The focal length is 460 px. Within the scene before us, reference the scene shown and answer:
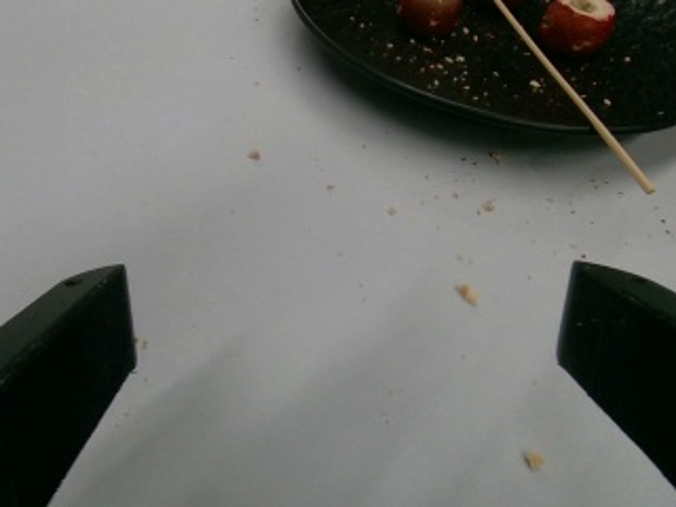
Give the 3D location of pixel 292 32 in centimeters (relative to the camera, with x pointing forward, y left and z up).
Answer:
(23.3, 2.4, 11.3)

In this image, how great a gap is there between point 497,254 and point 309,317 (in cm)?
7.0

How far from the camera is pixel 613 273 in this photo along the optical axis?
8.9 centimetres

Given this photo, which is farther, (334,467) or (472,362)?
(472,362)

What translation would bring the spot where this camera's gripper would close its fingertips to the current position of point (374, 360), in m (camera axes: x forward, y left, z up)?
(0.019, -0.010, -0.024)

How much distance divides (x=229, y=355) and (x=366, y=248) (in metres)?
0.058

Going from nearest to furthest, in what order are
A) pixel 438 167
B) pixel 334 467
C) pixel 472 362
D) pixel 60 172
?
pixel 334 467
pixel 472 362
pixel 60 172
pixel 438 167

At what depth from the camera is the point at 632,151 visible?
0.679 feet

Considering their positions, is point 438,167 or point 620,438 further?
point 438,167

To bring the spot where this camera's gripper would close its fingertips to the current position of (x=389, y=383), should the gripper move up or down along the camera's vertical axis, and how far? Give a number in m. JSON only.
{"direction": "down", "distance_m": 0.029}

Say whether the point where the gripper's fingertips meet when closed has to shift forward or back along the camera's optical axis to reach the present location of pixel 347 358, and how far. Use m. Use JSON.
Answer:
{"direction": "forward", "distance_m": 0.018}

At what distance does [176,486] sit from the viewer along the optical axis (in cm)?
10.4

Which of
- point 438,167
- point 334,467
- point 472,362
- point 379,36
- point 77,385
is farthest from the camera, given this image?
point 379,36

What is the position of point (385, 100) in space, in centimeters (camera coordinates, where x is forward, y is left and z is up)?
(20.7, -2.1, 6.9)

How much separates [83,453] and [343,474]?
6.3cm

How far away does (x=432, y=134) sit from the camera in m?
0.197

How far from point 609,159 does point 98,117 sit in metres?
0.213

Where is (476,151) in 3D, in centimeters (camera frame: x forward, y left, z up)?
(19.4, -5.7, 4.2)

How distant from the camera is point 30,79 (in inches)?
7.31

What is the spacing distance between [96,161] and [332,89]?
106mm

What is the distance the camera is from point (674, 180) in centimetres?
19.8

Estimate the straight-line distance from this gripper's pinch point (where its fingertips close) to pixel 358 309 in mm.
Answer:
30

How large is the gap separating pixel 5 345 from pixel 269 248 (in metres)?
0.095

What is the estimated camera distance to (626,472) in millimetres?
123

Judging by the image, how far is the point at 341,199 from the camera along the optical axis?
167 mm

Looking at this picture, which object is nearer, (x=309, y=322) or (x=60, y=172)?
(x=309, y=322)

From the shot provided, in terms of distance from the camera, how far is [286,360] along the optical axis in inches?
5.02
